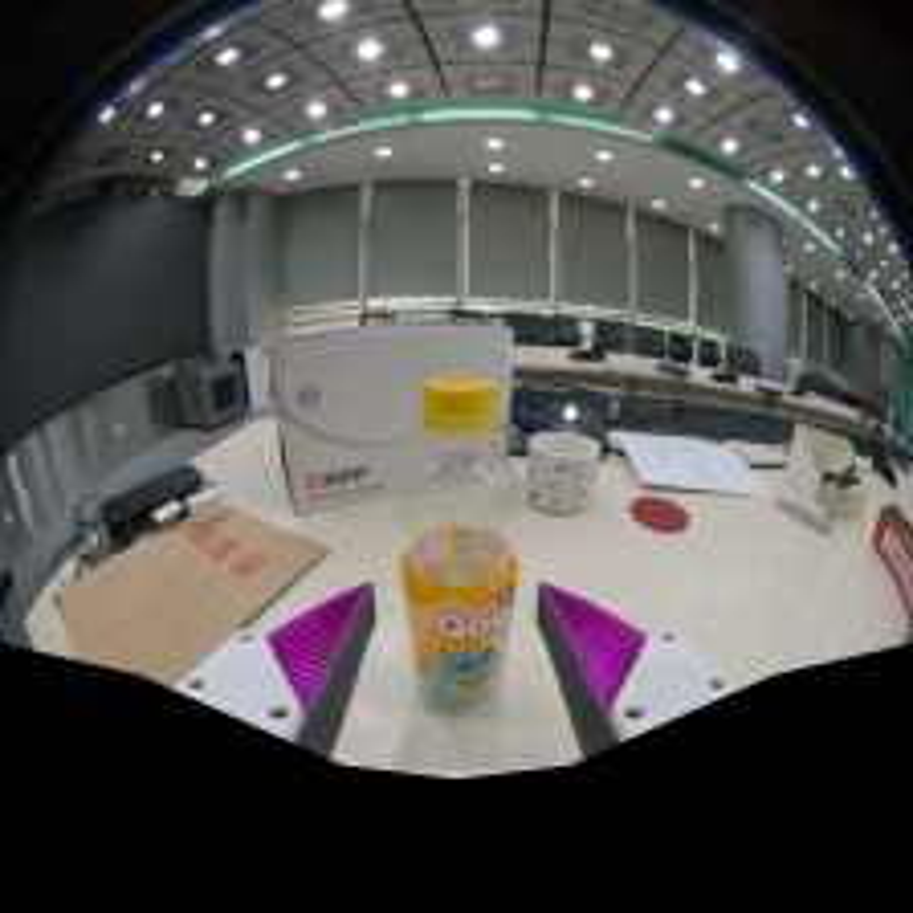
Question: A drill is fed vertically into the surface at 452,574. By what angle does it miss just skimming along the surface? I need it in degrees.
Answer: 1 degree.

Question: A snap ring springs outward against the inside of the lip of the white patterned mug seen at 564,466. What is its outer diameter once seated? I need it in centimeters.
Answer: 9 cm.

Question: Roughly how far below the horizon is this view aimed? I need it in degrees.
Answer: 23 degrees.

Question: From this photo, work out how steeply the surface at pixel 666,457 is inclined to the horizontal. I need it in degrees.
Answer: 3 degrees.

